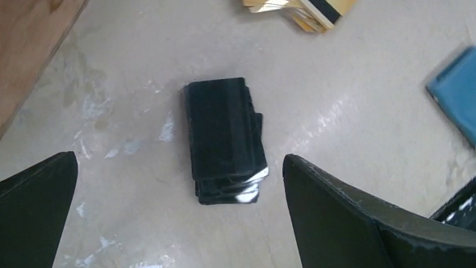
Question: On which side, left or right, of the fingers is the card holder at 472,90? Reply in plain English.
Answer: In the photo, the card holder at 472,90 is found to the right of the gripper.

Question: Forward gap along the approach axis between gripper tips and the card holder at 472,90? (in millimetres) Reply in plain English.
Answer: The approach-axis offset between the TCP and the card holder at 472,90 is 173 mm.

